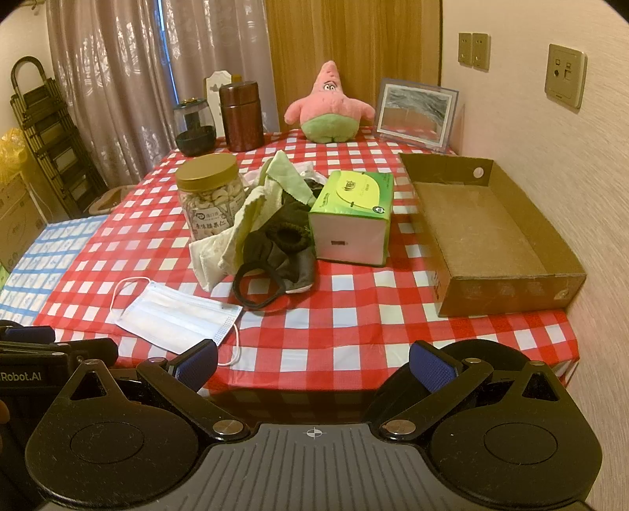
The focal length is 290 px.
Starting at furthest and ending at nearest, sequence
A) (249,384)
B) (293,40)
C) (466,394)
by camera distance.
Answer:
(293,40)
(249,384)
(466,394)

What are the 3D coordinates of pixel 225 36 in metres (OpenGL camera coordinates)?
(-0.498, 1.326, -1.199)

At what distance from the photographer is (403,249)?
0.41 meters

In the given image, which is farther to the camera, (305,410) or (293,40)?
(293,40)

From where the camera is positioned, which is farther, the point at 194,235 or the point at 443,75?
the point at 443,75

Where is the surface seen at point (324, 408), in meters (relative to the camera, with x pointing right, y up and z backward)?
(0.011, -0.142, -0.284)

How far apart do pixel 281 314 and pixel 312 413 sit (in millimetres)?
118

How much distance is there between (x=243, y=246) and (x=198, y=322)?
10.7 centimetres

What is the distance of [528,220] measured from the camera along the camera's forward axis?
388 mm

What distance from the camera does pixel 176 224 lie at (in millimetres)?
508

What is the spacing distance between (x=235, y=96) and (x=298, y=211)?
18.52 inches

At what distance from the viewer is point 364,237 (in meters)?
0.35

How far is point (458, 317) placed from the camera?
312 millimetres

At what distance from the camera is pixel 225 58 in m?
1.29

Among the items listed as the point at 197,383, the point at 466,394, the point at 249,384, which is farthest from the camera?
the point at 249,384

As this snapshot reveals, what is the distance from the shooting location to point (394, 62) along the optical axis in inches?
26.32

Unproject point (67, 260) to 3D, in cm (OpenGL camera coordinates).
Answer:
(-104.9, 5.2, -92.3)

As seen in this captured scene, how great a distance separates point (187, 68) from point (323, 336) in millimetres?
1810

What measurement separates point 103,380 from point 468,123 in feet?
2.57

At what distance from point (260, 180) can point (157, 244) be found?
0.725ft

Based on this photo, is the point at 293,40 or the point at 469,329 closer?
the point at 469,329

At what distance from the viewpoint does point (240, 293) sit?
1.111ft

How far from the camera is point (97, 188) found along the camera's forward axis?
1868mm
